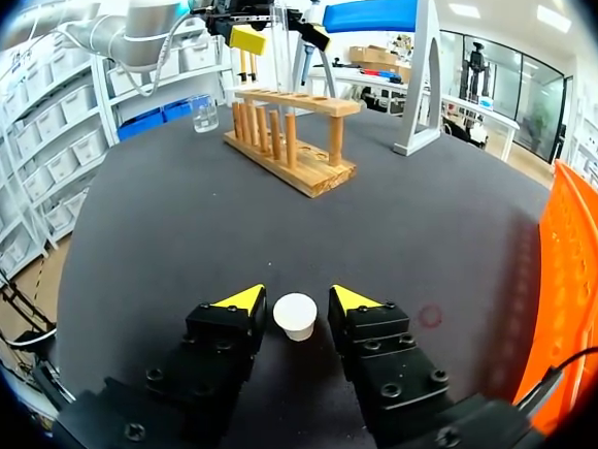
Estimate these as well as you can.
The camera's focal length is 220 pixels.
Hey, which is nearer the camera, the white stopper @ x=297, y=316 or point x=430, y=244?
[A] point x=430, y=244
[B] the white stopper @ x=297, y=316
[B] the white stopper @ x=297, y=316
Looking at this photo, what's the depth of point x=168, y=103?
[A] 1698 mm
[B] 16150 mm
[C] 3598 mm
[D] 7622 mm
[A] 1698 mm
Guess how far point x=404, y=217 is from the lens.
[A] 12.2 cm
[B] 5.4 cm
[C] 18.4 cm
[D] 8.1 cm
[C] 18.4 cm
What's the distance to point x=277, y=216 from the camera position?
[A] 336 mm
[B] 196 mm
[B] 196 mm
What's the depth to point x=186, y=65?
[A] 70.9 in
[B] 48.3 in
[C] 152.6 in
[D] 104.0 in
[B] 48.3 in
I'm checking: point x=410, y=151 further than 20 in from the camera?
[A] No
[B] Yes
[A] No
